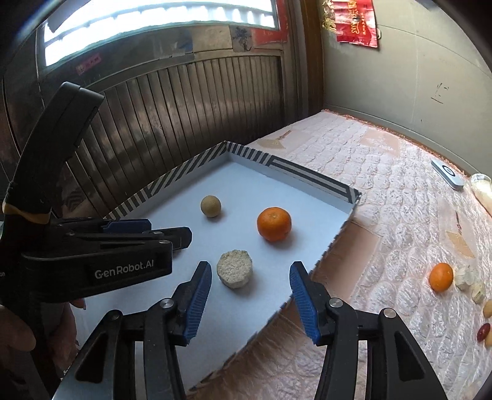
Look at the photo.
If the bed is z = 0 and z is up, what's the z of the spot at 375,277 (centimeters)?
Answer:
0.0
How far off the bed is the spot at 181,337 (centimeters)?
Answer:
8.4
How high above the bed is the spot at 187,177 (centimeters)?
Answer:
1.6
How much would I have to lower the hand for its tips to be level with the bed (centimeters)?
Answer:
4.0
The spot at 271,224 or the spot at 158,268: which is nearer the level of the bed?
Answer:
spot at 271,224
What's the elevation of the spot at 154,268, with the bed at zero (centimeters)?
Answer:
8.3
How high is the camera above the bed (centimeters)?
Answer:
15.8
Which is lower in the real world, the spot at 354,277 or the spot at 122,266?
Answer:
spot at 354,277
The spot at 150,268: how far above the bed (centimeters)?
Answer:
8.5
